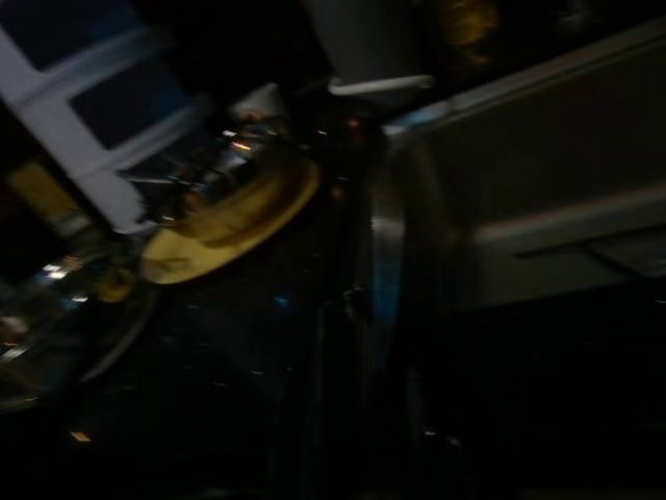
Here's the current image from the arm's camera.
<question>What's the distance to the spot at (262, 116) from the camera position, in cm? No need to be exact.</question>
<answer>The camera is 61 centimeters from the spot at (262, 116).</answer>
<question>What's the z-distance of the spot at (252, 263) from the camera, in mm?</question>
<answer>Depth: 373 millimeters.</answer>
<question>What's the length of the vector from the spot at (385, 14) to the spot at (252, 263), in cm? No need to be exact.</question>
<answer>34 centimeters or so.</answer>
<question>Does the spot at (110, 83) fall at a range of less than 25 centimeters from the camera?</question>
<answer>Nope</answer>
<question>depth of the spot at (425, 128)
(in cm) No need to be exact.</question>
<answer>It's roughly 54 centimeters from the lens.</answer>
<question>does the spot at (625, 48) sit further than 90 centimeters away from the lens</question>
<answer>Nope</answer>
